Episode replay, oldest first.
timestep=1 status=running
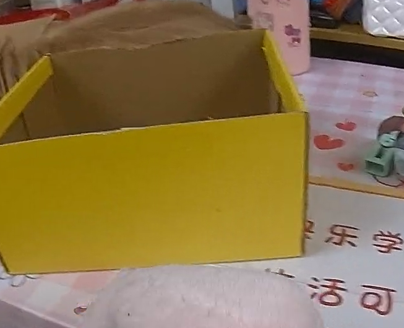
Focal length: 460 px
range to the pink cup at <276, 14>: 61.1 cm
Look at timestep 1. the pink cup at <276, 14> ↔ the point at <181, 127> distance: 39.9 cm
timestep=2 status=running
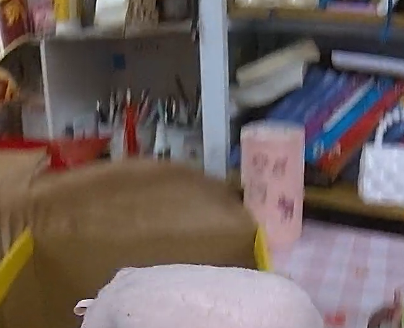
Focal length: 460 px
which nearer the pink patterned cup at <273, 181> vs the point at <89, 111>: the pink patterned cup at <273, 181>
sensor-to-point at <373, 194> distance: 66.6 cm
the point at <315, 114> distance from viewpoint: 74.8 cm
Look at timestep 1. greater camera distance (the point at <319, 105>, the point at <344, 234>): the point at <319, 105>
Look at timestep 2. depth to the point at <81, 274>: 44.4 cm
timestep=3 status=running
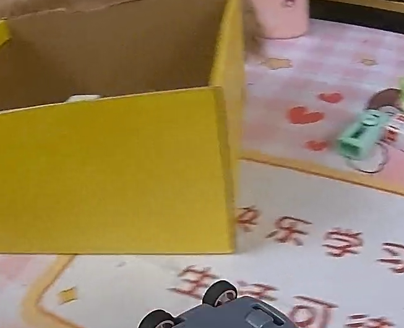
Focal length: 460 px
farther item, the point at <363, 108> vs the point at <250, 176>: the point at <363, 108>
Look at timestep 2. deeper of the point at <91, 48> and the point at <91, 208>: the point at <91, 48>
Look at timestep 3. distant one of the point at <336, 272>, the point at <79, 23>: the point at <79, 23>
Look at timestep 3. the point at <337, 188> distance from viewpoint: 33.2 cm
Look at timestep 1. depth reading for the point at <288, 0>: 59.9 cm
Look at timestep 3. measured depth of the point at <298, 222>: 30.7 cm
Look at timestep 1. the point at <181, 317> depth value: 12.2 cm
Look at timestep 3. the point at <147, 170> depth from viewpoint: 25.4 cm
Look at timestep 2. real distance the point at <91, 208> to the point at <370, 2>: 50.7 cm
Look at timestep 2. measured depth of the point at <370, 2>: 65.2 cm
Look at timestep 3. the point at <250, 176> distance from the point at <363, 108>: 15.2 cm
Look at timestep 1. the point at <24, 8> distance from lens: 110.8 cm
